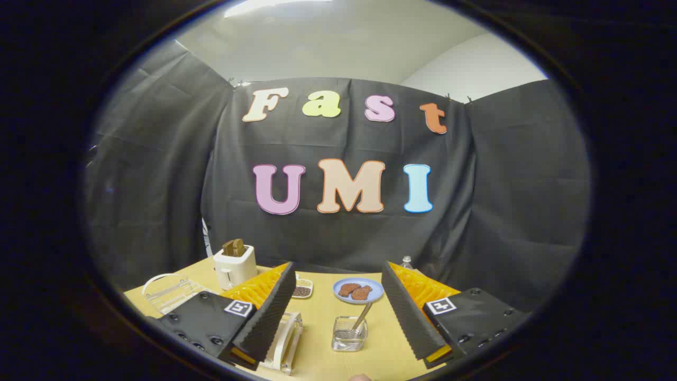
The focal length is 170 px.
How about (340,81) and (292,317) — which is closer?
(292,317)

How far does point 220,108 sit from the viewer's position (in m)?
0.893

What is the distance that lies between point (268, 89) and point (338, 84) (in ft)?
1.672

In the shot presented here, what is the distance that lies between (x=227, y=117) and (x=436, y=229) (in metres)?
1.585

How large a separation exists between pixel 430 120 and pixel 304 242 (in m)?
1.187

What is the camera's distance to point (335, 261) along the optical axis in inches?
34.28

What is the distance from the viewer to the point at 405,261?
0.573 metres

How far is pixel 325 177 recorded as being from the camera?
903 mm

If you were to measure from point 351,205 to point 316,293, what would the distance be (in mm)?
522

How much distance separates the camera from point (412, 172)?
918 mm

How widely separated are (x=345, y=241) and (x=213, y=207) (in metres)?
0.830

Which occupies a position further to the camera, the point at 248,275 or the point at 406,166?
the point at 406,166

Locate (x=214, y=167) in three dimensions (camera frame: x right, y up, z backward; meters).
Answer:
(-0.794, 0.215, -0.857)

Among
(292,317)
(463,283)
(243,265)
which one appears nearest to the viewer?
(292,317)

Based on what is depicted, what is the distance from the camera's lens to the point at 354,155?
0.926 metres

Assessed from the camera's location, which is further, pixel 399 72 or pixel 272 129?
pixel 399 72

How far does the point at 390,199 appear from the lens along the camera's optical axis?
2.962 feet

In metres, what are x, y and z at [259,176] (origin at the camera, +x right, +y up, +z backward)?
(-0.458, 0.135, -0.892)

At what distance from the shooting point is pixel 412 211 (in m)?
0.899

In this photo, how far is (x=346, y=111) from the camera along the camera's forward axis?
3.084 ft

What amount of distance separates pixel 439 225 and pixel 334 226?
1.983ft

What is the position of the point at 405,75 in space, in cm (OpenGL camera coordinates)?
(96.4, 209.6, -182.4)

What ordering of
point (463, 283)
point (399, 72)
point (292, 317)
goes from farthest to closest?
point (399, 72), point (463, 283), point (292, 317)
